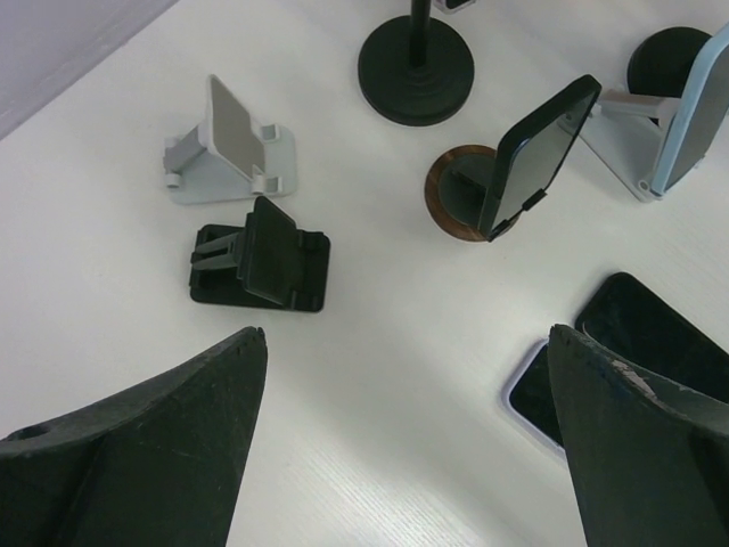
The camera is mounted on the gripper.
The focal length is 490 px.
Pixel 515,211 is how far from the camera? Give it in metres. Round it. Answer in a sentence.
In camera coordinates, pixel 515,211 has a depth of 0.40 m.

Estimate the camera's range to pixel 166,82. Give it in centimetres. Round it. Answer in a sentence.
From where the picture was taken, pixel 166,82 is about 48 cm away.

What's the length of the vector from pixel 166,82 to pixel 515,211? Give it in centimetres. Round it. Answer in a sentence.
Going straight from pixel 166,82 to pixel 515,211 covers 35 cm.

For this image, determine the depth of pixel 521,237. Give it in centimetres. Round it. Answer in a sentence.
The estimated depth of pixel 521,237 from the camera is 44 cm.

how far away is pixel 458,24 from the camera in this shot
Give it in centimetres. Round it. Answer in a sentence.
Pixel 458,24 is at a depth of 49 cm.

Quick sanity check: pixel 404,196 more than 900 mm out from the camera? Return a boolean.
False

